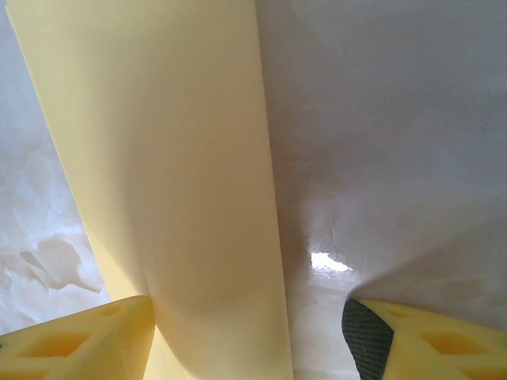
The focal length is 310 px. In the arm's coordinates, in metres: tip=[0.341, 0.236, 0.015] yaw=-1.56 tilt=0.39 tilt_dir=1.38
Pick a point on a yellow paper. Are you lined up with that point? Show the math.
Yellow paper: pixel (148, 86)
Spot straight below the gripper: (257, 307)
Gap right in the image ≈ -0.031 m
Gap up in the image ≈ 0.063 m
Image right, in the arm's axes = (cos(yaw), sin(yaw)) = (cos(-1.56), sin(-1.56)) = (0.011, -1.000)
Image up, in the arm's axes = (-sin(yaw), cos(yaw)) = (1.000, 0.011)
Move = gap right × image right + gap up × image up = -0.031 × (0.011, -1.000) + 0.063 × (1.000, 0.011) = (0.063, 0.032) m
Target = tip + move = (0.341, 0.236) + (0.063, 0.032) = (0.404, 0.268) m
Distance to move = √(0.063² + 0.032²) = 0.071 m
Lined up (within 0.02 m)? 0.071 ≥ 0.02, so no
